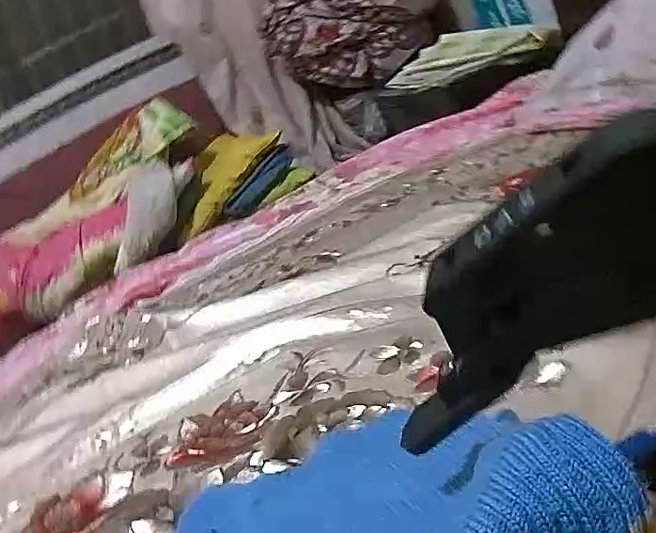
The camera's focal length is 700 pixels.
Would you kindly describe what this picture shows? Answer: A black gripper reaches over a blue knitted item on a shiny flowered bedspread, with colourful folded fabrics piled along the far side.
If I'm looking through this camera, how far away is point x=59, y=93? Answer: 2.148 metres
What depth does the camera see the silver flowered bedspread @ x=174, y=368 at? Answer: 0.583 metres
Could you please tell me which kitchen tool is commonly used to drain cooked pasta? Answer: A colander
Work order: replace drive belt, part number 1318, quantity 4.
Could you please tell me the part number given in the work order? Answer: The part number is 1318.
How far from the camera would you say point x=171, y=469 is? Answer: 0.427 metres
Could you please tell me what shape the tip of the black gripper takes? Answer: The black gripper narrows into a slanted, finger-like tip with a notch beside it.
